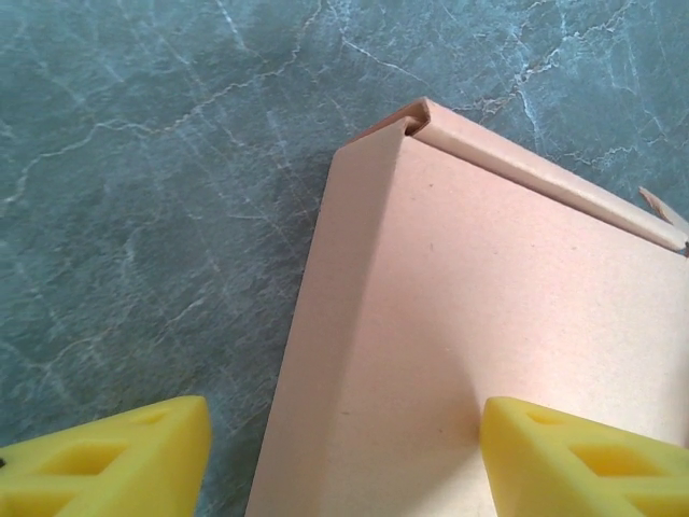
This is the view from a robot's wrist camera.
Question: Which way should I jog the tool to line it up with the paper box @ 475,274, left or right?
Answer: Right.

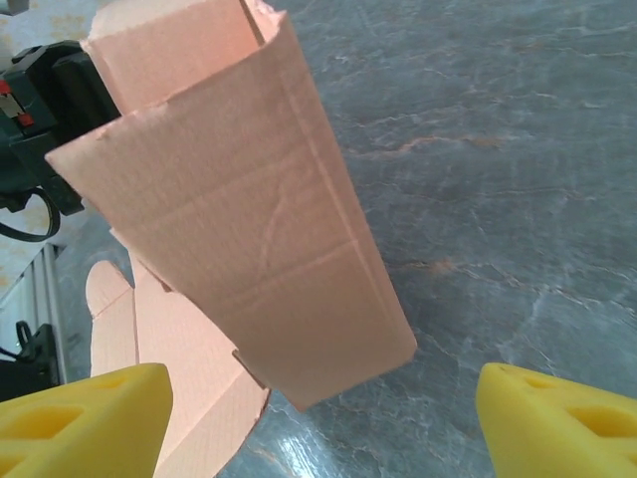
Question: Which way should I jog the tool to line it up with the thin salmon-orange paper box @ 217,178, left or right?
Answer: Left.

